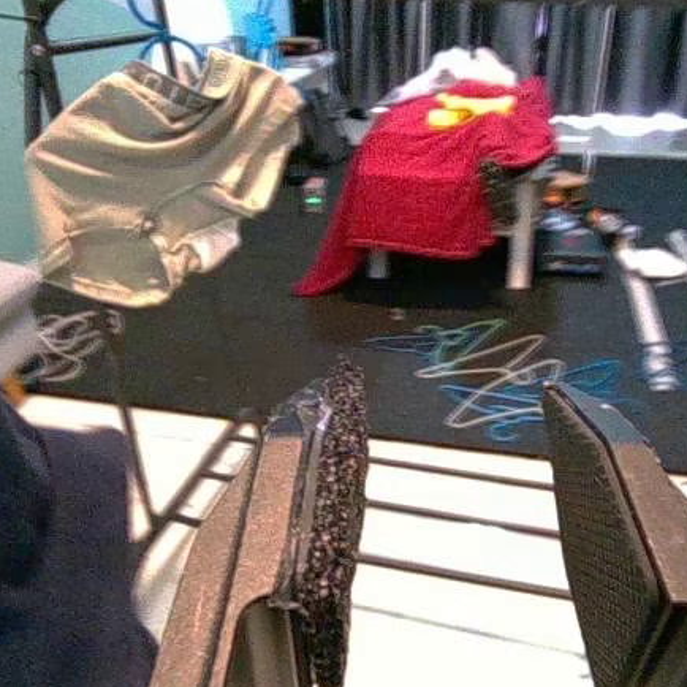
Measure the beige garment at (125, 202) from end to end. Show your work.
Physical size ~ 31.9 cm
Opposite edges: (46, 282), (263, 65)
Size in pixels = sqrt((263 - 46)**2 + (282 - 65)**2) = 307 px
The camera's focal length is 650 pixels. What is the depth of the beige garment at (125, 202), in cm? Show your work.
Distance from the camera = focal length * physical size / size in pixels = 650 * 31.9 / 307 = 67.5 cm
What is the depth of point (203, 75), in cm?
68.5
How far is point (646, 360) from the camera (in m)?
1.547
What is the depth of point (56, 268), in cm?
64.3
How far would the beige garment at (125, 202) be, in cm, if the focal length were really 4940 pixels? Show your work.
Distance from the camera = focal length * physical size / size in pixels = 4940 * 31.9 / 307 = 513.3 cm
